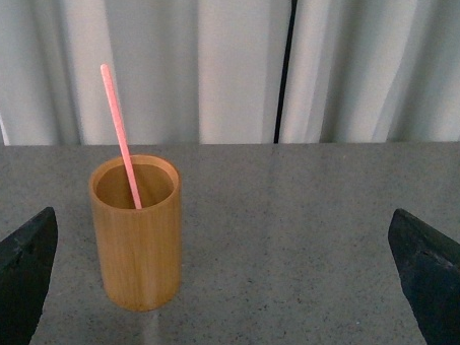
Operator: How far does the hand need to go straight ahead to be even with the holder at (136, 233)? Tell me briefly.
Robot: Approx. 17.0 cm.
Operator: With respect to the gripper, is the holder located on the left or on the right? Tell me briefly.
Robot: For the holder, it's left.
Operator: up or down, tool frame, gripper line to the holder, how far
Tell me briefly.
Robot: Looks like 17.3 cm down.
